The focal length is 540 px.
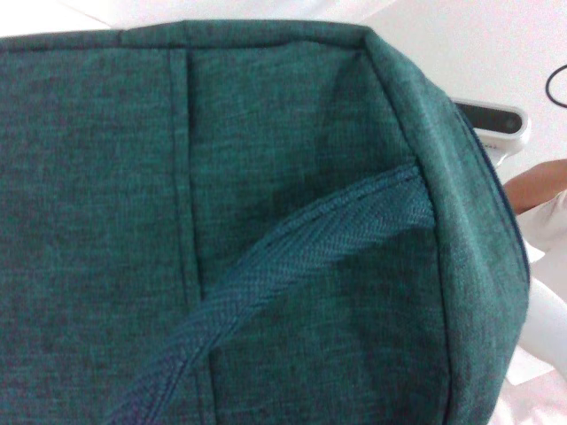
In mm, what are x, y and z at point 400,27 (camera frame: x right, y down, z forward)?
(332, -513, 1480)

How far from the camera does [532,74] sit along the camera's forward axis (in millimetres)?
1460

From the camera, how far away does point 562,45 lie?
143.2 centimetres

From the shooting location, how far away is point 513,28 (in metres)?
1.443

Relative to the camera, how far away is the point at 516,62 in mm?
1460

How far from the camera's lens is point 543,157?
4.907 feet

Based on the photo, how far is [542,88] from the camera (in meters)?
1.462

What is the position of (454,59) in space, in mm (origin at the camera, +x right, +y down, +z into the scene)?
(481, -423, 1481)

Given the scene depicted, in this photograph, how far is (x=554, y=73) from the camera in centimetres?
144.1

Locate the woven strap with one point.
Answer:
(292, 257)

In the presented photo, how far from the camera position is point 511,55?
145.7cm
